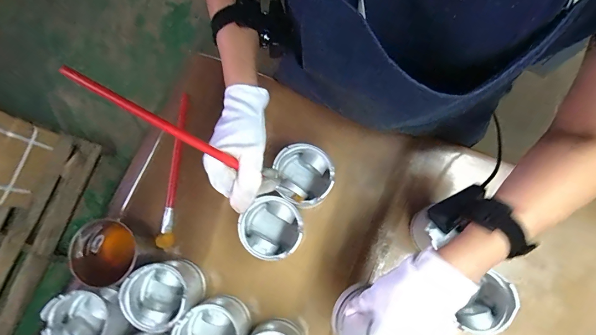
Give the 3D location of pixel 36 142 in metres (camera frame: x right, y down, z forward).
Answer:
(-1.062, -0.100, 1.310)

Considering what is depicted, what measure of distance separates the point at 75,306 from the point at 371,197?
0.502 meters

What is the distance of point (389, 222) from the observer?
1.805 feet

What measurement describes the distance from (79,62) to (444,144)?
67.06 inches

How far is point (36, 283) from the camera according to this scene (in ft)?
4.164

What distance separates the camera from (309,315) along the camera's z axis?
0.533 m

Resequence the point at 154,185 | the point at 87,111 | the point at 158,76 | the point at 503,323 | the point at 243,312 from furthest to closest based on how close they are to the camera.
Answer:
the point at 158,76 → the point at 87,111 → the point at 154,185 → the point at 243,312 → the point at 503,323

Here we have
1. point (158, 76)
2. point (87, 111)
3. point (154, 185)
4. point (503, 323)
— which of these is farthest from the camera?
point (158, 76)

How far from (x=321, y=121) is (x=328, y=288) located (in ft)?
0.955

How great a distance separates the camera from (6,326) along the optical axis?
47.66 inches

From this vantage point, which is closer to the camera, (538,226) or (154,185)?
(538,226)

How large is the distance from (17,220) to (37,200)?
10.6 cm

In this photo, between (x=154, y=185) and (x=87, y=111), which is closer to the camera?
(x=154, y=185)

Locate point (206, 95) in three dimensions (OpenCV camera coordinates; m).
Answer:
(-0.167, -0.131, 0.592)

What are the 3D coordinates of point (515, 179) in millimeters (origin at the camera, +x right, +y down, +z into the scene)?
(231, 13, 345)

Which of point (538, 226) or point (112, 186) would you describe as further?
point (112, 186)

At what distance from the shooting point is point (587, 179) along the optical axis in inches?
12.28

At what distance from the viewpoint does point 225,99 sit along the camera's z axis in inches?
14.88

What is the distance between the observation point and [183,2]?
5.898 feet

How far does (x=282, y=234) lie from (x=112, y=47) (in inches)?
65.45

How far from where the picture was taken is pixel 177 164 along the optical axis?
567mm

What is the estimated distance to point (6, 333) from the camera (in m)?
1.211

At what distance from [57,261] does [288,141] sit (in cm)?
128.9
